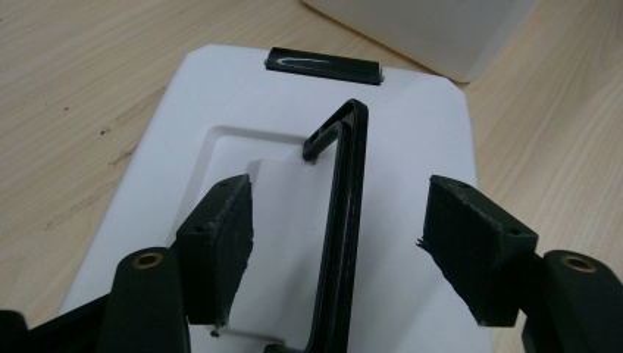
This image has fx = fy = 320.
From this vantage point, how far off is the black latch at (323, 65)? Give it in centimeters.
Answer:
The depth is 19.1cm.
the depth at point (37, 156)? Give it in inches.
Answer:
About 7.4in.
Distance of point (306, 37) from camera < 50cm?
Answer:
Yep.
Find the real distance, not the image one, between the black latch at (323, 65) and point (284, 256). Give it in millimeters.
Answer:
They're about 114mm apart.
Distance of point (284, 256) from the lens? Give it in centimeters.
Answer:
That's 14.7cm.
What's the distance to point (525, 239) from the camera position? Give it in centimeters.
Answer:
Looks like 6.8cm.
